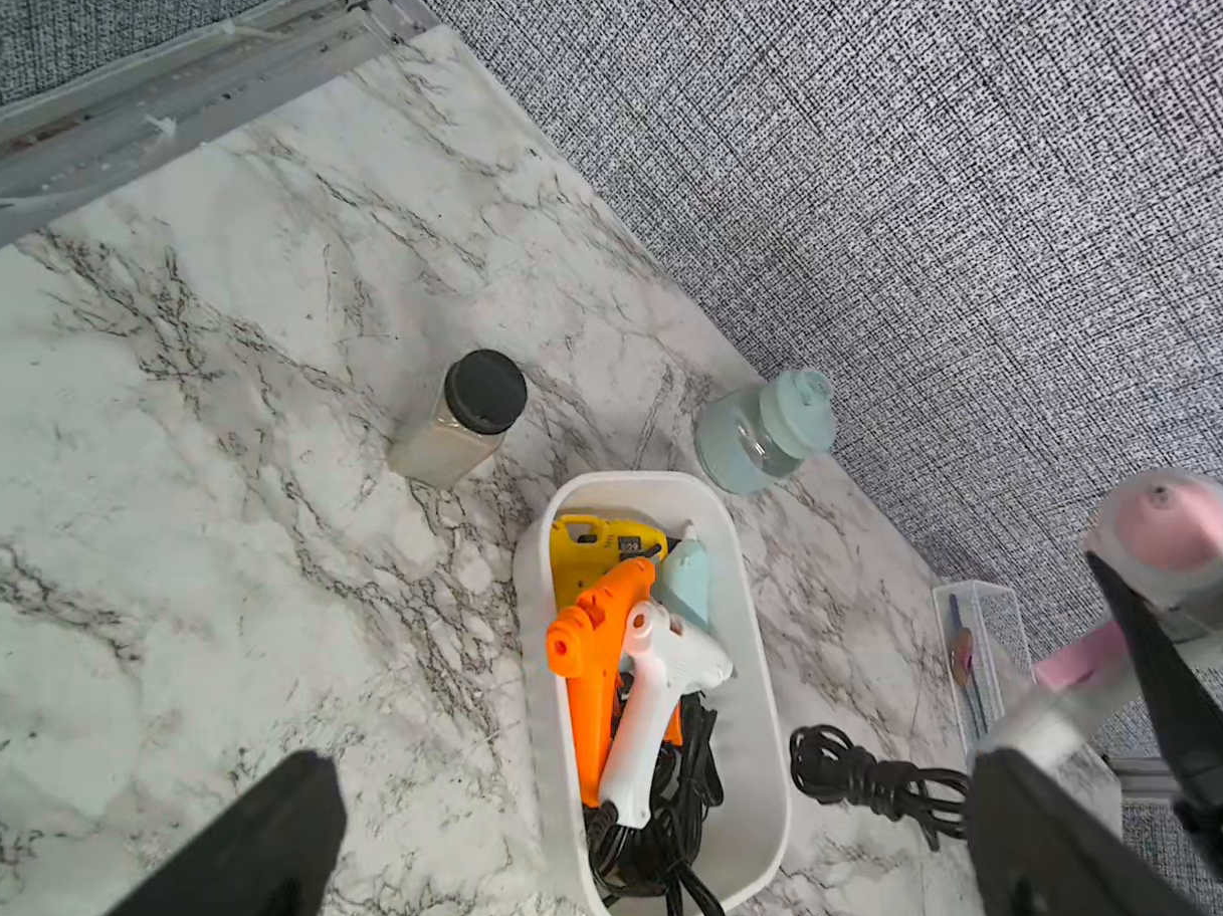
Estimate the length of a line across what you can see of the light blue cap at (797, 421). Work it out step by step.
Real size ≈ 6.5 cm
Opposite edges: (791, 371), (802, 458)
Apparent size = √((802 − 791)² + (458 − 371)²) = 88 px
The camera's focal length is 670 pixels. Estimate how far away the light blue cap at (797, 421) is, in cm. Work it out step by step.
Depth = focal length × real size ÷ apparent size = 670 × 6.5 ÷ 88 = 49.5 cm
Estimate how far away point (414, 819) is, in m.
0.36
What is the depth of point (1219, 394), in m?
0.55
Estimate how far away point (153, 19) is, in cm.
44.0
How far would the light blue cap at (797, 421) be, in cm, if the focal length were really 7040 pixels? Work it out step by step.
Depth = focal length × real size ÷ apparent size = 7040 × 6.5 ÷ 88 = 520.0 cm
